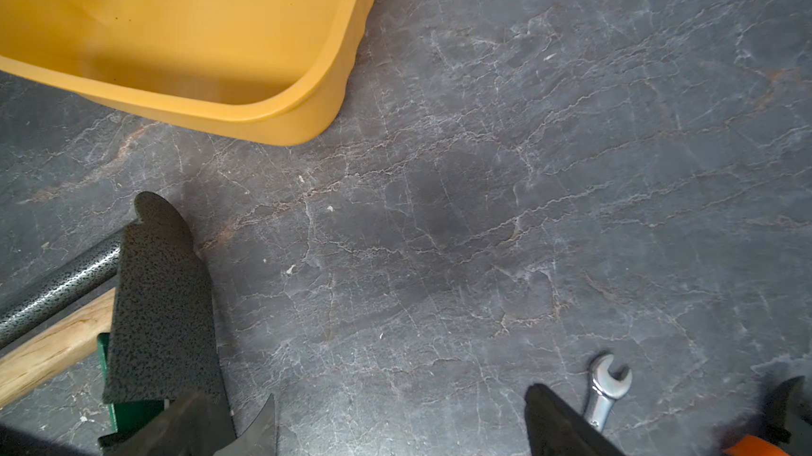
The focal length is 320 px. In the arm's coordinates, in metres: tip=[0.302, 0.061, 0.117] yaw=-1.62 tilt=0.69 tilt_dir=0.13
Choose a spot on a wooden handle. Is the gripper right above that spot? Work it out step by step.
Wooden handle: at (62, 344)
Going straight down, the gripper lands at: (390, 361)
Error right in the image ≈ -0.201 m
Error up in the image ≈ 0.007 m
Image right, in the arm's axes = (cos(yaw), sin(yaw)) = (cos(-1.62), sin(-1.62)) = (-0.049, -0.999)
Image up, in the arm's axes = (-sin(yaw), cos(yaw)) = (0.999, -0.049)
Move = error right * image right + error up * image up = -0.201 * (-0.049, -0.999) + 0.007 * (0.999, -0.049) = (0.017, 0.200) m
Target = tip + move = (0.302, 0.061) + (0.017, 0.200) = (0.319, 0.261) m
Distance to move = sqrt(0.017^2 + 0.200^2) = 0.201 m
Lined up (within 0.02 m)? 0.201 >= 0.02, so no
